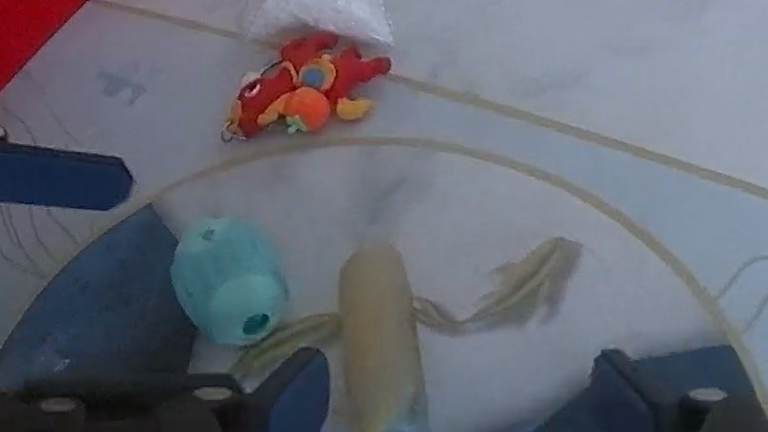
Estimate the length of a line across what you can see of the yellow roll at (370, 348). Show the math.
Physical span ≈ 1.8 cm
Opposite edges: (344, 352), (418, 342)
Span in the image = √((418 − 344)² + (352 − 342)²) = 75 px
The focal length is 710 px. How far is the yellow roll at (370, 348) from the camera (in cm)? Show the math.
Distance from the camera = focal length × physical span / span in the image = 710 × 1.8 / 75 = 17.0 cm
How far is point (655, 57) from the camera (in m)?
0.244
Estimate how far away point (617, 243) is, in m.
0.200
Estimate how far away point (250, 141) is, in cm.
24.0
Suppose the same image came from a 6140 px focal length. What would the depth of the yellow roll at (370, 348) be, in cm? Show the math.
Distance from the camera = focal length × physical span / span in the image = 6140 × 1.8 / 75 = 147.4 cm
